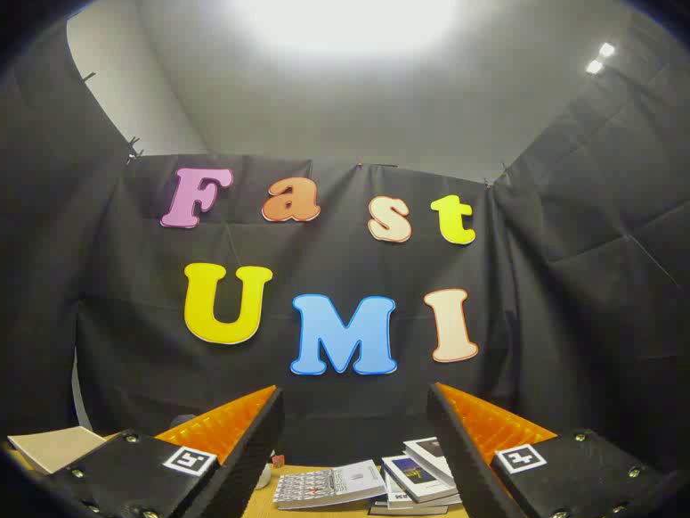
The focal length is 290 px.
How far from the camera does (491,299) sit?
1.028 metres

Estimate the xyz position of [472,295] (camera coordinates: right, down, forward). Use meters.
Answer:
(0.485, 0.156, 1.033)

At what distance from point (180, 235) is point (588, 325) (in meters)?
1.450

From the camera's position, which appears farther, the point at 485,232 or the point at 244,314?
the point at 485,232

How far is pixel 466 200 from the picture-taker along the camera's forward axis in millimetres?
1276

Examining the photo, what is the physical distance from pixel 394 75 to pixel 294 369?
2439 mm

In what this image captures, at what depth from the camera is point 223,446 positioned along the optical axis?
0.080 m

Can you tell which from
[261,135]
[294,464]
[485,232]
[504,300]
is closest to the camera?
[294,464]

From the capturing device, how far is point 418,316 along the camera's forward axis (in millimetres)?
992

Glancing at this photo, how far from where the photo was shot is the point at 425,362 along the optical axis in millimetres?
919

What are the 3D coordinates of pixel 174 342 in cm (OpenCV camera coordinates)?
(-59.5, 32.2, 85.4)

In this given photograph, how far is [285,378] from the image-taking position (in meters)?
0.860

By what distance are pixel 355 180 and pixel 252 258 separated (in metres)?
0.598

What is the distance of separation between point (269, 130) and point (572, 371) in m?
3.086

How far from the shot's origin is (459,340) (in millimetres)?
949

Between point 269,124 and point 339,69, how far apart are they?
0.953 metres

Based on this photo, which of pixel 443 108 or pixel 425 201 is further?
pixel 443 108

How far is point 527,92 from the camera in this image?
1.732 m

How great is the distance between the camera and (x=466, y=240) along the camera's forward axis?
1.166 m

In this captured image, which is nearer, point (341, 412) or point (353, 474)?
point (353, 474)

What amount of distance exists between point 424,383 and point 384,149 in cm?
249.5

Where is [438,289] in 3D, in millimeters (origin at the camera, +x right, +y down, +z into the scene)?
(347, 127, 1041)

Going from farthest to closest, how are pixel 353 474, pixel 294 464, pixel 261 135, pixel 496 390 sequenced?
pixel 261 135 → pixel 496 390 → pixel 294 464 → pixel 353 474
